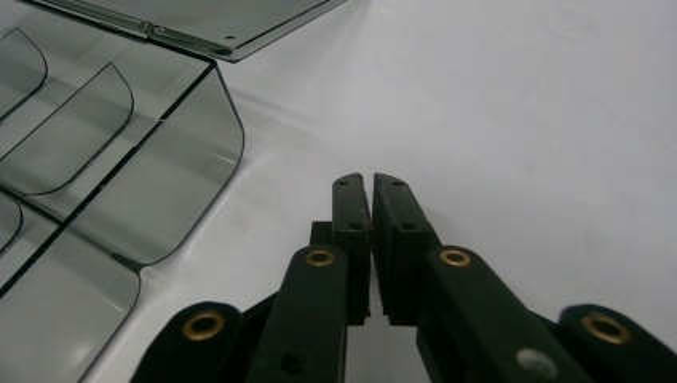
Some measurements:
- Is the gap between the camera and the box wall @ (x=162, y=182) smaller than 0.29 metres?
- Yes
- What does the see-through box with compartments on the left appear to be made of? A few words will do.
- Clear plastic
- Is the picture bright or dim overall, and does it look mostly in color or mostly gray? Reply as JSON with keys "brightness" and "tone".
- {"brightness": "dim", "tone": "mostly gray"}
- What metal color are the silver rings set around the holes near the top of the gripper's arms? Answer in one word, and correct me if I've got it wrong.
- Gold
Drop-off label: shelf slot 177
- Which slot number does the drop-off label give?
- The label gives shelf slot 177.
